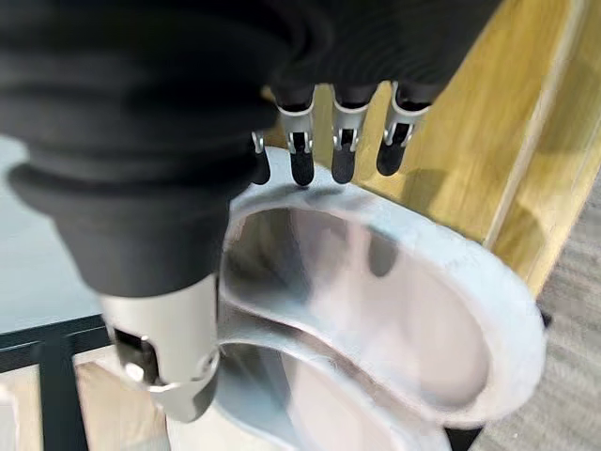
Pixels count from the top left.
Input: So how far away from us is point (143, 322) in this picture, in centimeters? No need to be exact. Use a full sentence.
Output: The distance between the lens and point (143, 322) is 6 centimeters.
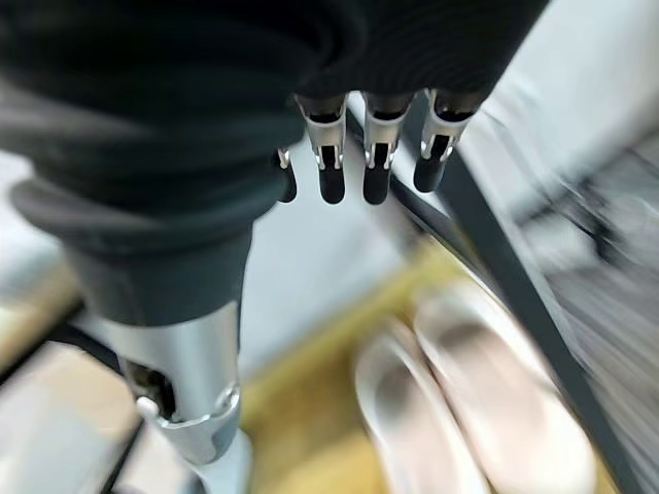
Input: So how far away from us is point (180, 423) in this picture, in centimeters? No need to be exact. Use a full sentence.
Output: The distance between the lens and point (180, 423) is 8 centimeters.
